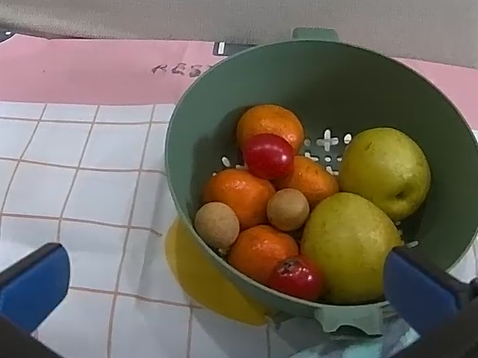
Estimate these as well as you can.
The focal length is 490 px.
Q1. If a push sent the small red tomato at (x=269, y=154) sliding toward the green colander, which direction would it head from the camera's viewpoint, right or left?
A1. Right.

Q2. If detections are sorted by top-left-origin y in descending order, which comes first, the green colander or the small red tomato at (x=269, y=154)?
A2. The small red tomato.

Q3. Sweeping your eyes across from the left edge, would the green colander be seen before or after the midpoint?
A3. After.

